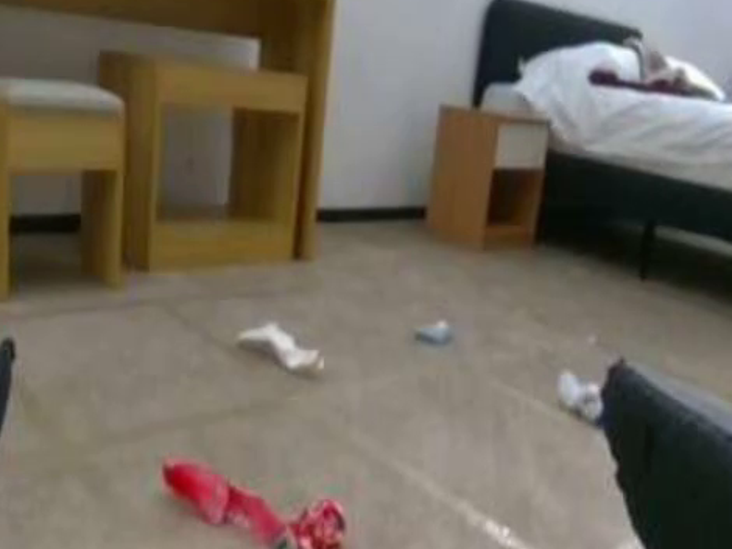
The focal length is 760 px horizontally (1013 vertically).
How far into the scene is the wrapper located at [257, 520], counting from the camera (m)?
1.121m

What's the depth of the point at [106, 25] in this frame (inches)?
98.1in

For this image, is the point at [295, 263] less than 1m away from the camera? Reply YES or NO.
NO

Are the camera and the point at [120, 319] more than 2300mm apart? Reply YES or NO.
NO

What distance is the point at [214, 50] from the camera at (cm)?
280.8cm

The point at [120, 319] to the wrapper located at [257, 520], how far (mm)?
878mm

